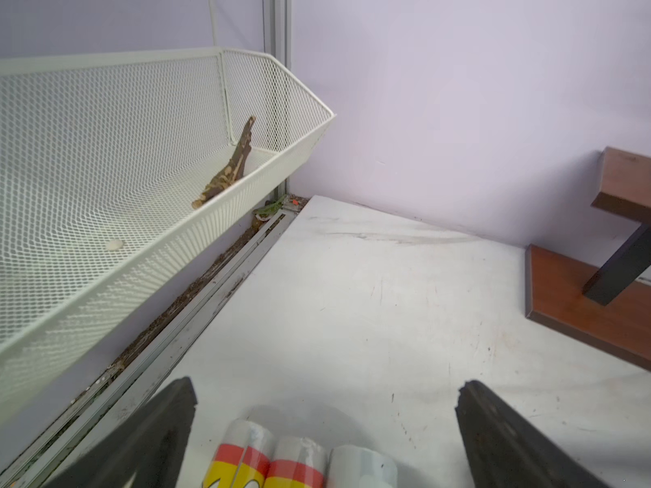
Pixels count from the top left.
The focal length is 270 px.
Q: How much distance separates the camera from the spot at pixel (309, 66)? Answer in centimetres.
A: Estimated at 42.9 cm.
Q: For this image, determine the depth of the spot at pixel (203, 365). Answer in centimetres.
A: It's roughly 27.5 cm from the lens.
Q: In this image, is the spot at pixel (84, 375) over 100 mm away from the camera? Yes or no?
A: yes
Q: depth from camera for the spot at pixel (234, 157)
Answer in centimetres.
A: Around 25.1 cm.
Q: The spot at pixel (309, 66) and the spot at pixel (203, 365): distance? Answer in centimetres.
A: They're about 41.5 cm apart.
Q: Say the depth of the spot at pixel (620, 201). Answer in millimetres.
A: Its depth is about 252 mm.
